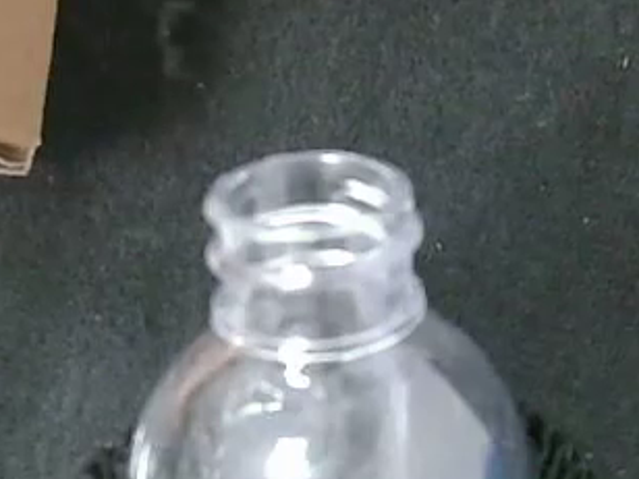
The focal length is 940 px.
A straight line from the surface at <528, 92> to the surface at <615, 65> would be 0.017 meters long.
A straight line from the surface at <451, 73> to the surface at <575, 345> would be 0.057 meters long.
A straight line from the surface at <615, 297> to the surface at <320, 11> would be 0.077 meters long.
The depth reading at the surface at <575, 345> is 0.178 meters.
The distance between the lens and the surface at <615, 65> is 0.176 meters.
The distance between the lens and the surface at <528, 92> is 0.176 meters.
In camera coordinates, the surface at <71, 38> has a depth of 0.175 meters.
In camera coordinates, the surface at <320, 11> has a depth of 0.175 meters.
